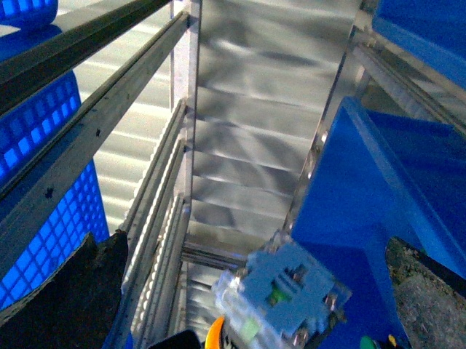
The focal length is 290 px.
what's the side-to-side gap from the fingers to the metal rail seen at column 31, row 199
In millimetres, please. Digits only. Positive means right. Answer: -169
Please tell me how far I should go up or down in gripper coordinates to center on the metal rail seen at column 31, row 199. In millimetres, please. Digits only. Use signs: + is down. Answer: 60
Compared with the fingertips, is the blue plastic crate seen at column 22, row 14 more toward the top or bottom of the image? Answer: top
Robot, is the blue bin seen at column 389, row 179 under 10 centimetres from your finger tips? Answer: nope
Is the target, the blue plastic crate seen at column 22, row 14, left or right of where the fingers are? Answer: left
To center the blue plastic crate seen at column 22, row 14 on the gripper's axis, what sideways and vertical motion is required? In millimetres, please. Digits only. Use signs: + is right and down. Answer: (-190, -68)
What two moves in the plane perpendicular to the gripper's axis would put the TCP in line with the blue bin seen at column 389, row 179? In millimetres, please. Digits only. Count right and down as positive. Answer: (138, 68)
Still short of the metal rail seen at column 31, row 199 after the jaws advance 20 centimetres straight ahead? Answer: nope
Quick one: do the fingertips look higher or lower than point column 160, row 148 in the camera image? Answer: lower
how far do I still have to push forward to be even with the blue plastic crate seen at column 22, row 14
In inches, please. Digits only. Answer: 8.2
